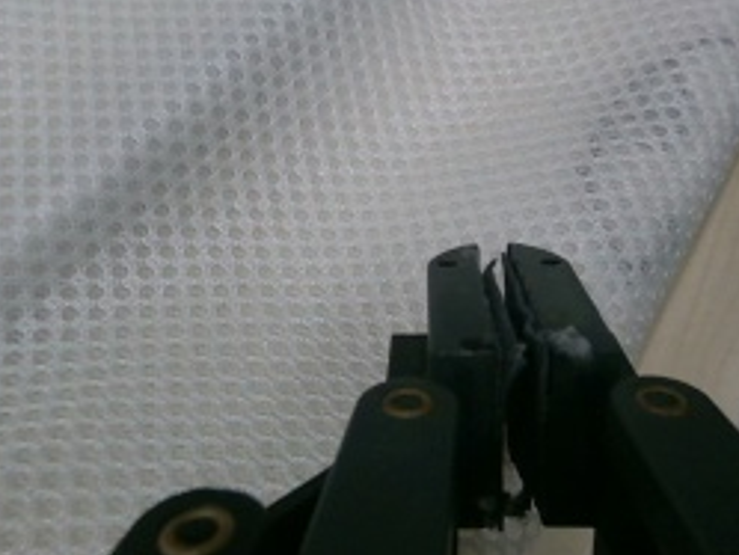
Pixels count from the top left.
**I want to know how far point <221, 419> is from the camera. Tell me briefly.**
I'd say 121 millimetres.

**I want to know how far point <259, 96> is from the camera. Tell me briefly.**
I'd say 146 millimetres.

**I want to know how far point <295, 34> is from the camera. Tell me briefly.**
I'd say 151 millimetres.

